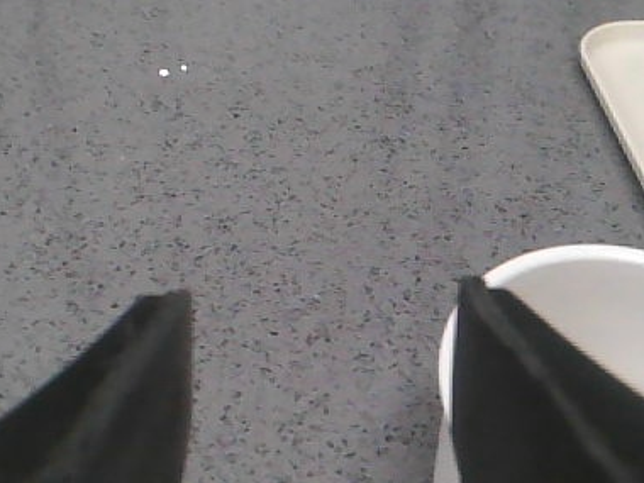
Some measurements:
Which lies at the greater depth: point column 349, row 365 or point column 11, row 82?
point column 11, row 82

What's the depth to the plate at column 627, row 122? (Unit: m)
0.41

Which is closer to where the photo was taken from, point column 217, row 466 or point column 27, row 451?
point column 27, row 451

Guess how far point column 38, row 99 is from the lens. (Unit: m)
0.43

What distance is point column 310, row 107 from the camera at? (Unit: m)
0.42

Looking at this photo, what's the depth of point column 522, row 43? (Unit: m)
0.47

